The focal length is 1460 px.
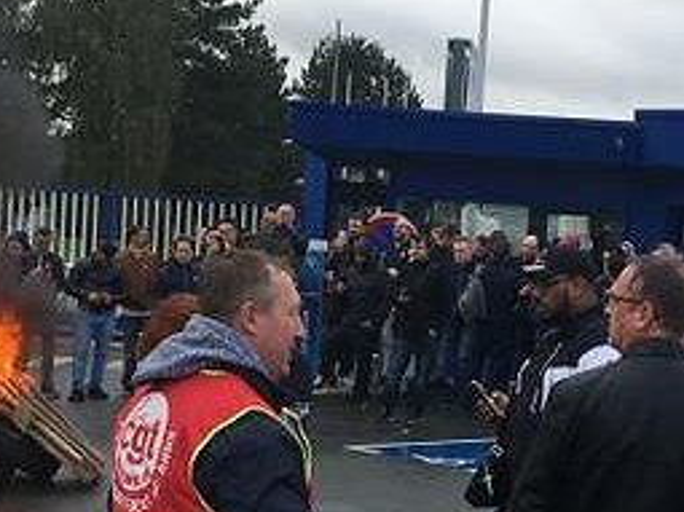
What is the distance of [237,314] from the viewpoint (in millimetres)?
3384

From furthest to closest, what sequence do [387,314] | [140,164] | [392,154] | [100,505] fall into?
[140,164], [392,154], [387,314], [100,505]

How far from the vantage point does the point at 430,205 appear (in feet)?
73.4

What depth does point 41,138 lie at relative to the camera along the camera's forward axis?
14.9 m

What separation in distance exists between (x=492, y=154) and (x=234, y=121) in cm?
3961

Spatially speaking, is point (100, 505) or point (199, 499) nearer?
point (199, 499)

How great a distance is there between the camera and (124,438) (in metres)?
3.36

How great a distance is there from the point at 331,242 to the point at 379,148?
206 centimetres

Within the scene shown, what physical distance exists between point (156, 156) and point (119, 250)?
124 ft

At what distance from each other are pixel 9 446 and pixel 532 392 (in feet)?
20.0

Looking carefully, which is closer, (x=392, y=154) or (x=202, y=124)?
(x=392, y=154)

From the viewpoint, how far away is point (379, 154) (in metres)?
21.9

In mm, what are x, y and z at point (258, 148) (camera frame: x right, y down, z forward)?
(-3430, -4428, 61657)

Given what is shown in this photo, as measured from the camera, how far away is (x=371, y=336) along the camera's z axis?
52.7ft

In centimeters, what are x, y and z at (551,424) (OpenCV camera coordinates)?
(55, 44, 377)

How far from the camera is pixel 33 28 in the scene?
4889 cm

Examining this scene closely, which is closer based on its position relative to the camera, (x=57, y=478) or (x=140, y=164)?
(x=57, y=478)

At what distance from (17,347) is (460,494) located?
3.56 meters

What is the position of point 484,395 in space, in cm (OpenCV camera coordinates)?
(51, 50, 518)

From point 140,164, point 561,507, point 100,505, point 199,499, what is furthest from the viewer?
point 140,164

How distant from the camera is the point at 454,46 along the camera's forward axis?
28.3 meters

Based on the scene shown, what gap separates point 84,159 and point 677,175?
35.6 m

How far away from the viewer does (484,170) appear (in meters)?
22.1
